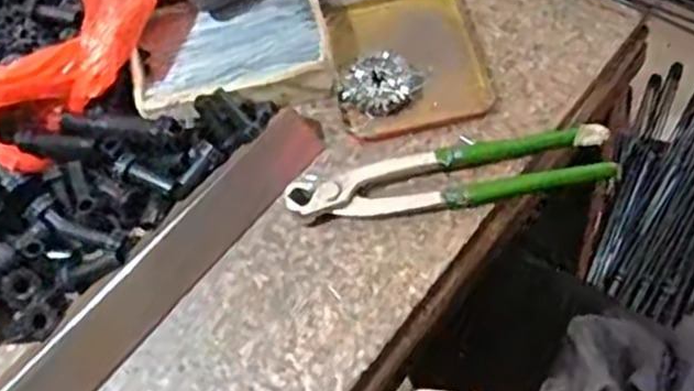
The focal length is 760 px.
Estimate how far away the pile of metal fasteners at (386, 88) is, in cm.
52.3
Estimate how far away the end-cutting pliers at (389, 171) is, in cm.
47.2
